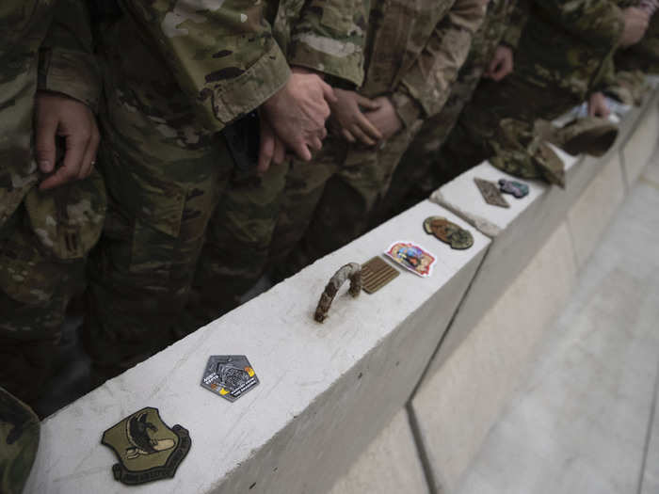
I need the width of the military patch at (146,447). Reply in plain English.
The military patch at (146,447) has a width of 8.5cm.

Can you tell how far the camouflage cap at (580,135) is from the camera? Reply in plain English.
Measured from the camera, the camouflage cap at (580,135) is 152.4cm away.

